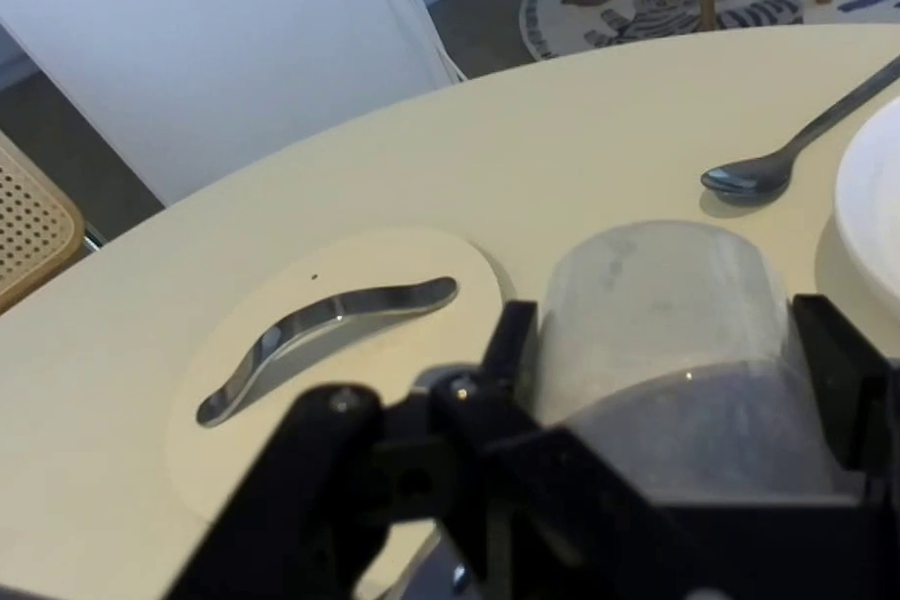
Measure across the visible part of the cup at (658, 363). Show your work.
Real size ≈ 5.5 cm
Endpoints: (537, 371), (803, 354)
Size in pixels = √((803 − 537)² + (371 − 354)²) = 267 px
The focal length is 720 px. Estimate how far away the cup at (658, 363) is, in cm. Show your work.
Depth = focal length × real size / size in pixels = 720 × 5.5 / 267 = 14.8 cm
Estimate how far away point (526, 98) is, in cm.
56.2
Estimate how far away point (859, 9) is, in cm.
181.6
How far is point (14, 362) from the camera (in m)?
0.545
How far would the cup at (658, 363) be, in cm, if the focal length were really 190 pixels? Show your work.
Depth = focal length × real size / size in pixels = 190 × 5.5 / 267 = 3.9 cm
